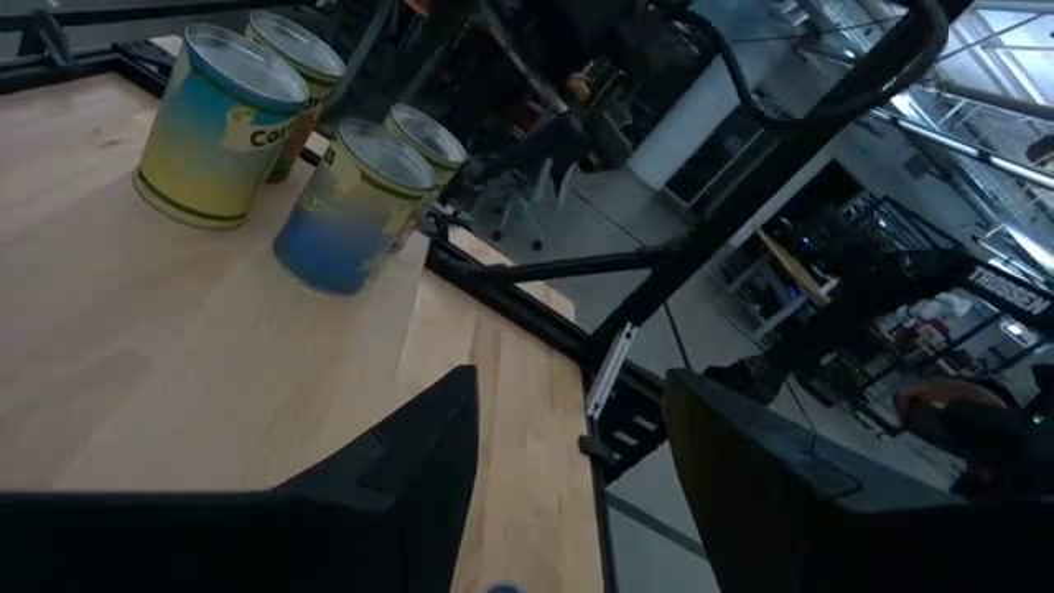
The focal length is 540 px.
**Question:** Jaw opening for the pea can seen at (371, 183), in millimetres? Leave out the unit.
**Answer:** 62

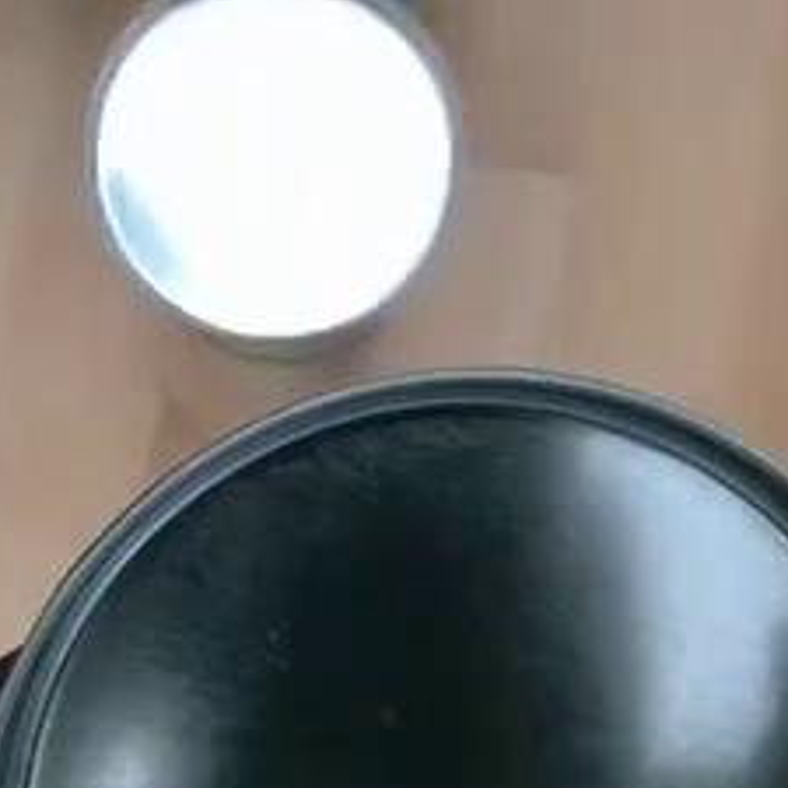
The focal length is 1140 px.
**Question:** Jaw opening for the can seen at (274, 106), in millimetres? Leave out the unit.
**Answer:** 66

